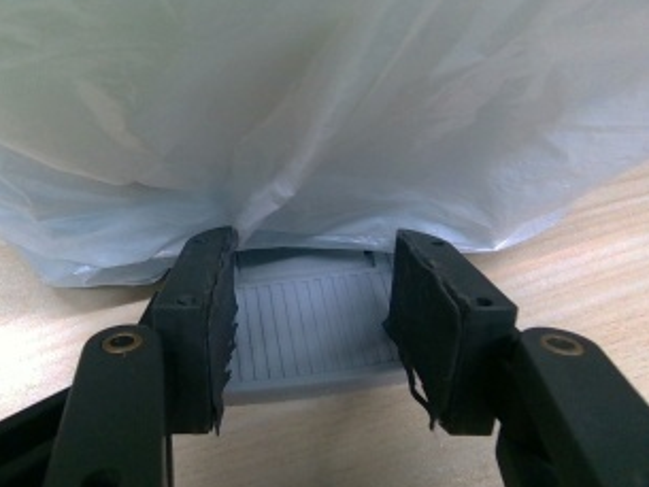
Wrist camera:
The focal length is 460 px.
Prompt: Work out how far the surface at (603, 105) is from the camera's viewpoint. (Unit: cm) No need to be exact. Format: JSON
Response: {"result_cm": 9}

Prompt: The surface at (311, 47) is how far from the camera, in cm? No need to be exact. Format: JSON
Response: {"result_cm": 7}

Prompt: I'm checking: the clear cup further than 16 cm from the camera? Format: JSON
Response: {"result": null}

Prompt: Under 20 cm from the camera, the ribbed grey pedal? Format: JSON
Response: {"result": true}

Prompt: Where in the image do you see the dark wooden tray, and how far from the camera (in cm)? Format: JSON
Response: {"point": null, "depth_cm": null}

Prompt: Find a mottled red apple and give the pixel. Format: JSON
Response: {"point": null}

